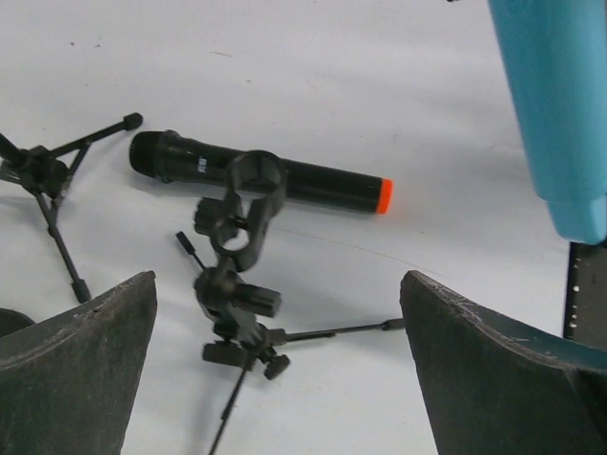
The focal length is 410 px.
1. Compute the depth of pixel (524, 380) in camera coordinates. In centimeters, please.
7.5 cm
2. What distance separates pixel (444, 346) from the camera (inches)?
4.4 in
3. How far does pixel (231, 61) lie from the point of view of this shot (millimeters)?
463 mm
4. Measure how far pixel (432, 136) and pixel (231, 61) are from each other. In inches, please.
9.3 in
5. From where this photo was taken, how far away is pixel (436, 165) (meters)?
0.410 m
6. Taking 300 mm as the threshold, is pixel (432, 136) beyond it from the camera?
yes
